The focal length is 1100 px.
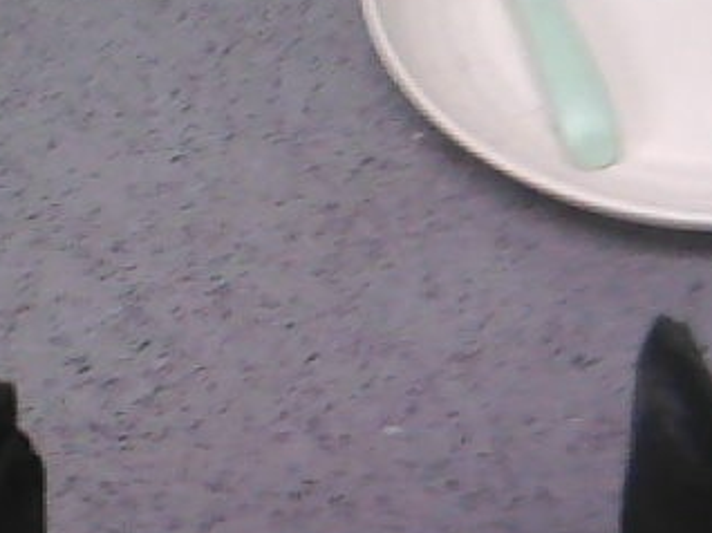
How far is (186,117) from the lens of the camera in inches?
14.99

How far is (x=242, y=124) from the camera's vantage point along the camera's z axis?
0.38 m

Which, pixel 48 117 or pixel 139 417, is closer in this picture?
pixel 139 417

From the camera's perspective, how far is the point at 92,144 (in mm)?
383

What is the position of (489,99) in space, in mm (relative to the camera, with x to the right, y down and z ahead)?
(43, -54, 353)

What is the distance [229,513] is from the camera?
307 mm

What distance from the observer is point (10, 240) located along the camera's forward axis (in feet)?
1.21

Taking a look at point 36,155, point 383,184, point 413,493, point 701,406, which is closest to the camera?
point 701,406

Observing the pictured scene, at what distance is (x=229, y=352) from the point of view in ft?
1.09

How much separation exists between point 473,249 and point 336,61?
92mm

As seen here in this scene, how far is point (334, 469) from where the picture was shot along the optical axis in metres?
0.31

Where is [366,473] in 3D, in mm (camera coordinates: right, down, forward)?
(3, 57, 304)

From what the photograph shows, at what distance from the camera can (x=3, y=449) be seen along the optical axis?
0.10 metres

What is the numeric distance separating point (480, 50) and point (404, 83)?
4.8cm

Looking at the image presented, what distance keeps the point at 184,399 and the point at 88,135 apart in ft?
0.37

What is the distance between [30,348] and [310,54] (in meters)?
0.14

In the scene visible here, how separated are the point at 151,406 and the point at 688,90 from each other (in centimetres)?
19.2

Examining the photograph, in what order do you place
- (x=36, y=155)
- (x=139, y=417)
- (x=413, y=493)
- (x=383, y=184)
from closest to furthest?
1. (x=413, y=493)
2. (x=139, y=417)
3. (x=383, y=184)
4. (x=36, y=155)

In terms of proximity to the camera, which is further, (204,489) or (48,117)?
(48,117)

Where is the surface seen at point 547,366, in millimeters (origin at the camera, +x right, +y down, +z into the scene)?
(54, 28, 309)

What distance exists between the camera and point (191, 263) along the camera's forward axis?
1.149 feet

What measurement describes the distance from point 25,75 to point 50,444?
0.15m

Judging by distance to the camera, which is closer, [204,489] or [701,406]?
[701,406]
